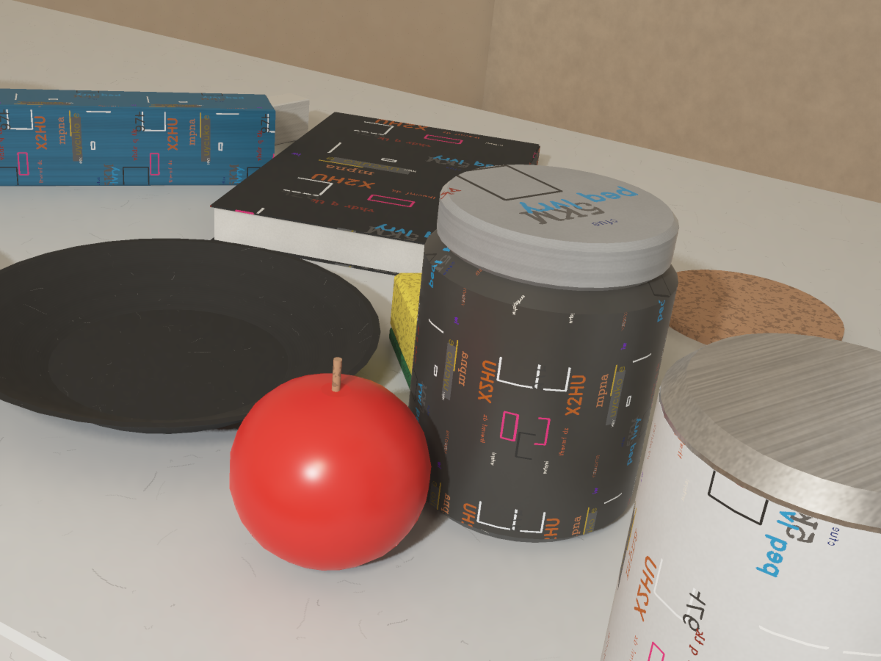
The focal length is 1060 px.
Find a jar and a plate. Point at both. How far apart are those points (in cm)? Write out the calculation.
Jar: at (540, 347), depth ≈ 31.1 cm
Plate: at (172, 331), depth ≈ 44.8 cm
Gap in the image plane ≈ 14.2 cm
Depth gap = 44.8 - 31.1 = 13.7 cm
Total distance = √(gap in the image plane² + depth gap²) = √(14.2² + 13.7²) = 19.7 cm
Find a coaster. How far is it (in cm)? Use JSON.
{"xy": [747, 308], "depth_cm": 53.3}
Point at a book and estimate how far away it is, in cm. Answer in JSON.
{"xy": [357, 192], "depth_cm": 58.2}
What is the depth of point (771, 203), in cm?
70.6
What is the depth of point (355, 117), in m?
0.719
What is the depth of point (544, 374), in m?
0.315
